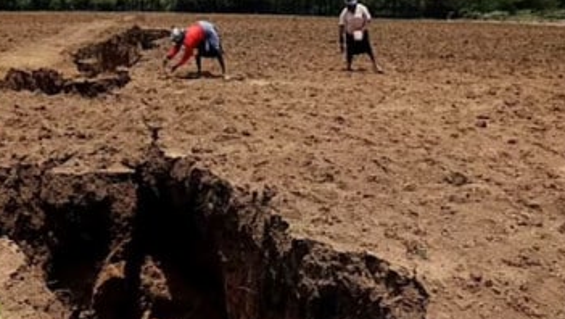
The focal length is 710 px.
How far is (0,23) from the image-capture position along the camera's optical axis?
28.6 metres

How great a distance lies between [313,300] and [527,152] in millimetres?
3345

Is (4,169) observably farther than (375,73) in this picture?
No

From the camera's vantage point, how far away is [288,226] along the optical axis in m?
5.19

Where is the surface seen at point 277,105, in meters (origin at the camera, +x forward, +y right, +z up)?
(9.39, -0.07, 0.71)

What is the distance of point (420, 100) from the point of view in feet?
32.7

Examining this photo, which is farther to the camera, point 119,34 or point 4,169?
point 119,34

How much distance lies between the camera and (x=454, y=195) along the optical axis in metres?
5.80

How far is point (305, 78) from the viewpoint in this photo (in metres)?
12.2

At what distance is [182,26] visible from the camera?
30.1 m

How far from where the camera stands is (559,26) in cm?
3098

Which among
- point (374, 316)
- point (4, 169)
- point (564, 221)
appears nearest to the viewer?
point (374, 316)

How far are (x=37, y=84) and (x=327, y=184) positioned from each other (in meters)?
6.73

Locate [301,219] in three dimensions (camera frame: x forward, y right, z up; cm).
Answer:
(525, 14, -44)

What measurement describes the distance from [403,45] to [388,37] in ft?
11.9

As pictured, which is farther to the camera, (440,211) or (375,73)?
(375,73)

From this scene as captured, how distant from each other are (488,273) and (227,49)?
48.1ft

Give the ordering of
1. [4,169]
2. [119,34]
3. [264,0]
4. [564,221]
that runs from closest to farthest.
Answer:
[564,221]
[4,169]
[119,34]
[264,0]

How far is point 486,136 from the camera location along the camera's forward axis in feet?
25.6

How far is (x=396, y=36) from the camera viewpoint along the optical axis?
2397 cm

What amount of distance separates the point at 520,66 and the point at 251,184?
31.7 feet

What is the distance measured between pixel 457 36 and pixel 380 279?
2041cm

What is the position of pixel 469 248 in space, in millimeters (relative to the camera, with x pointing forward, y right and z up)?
(4811, 1232, -593)
